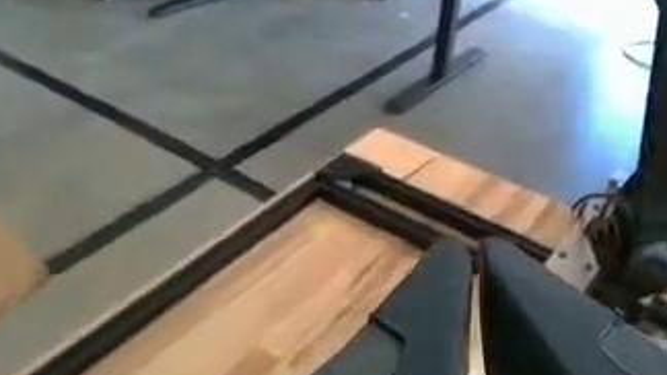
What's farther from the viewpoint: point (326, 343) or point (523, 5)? point (523, 5)
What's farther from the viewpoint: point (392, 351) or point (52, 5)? point (52, 5)
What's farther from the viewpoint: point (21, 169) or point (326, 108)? point (326, 108)
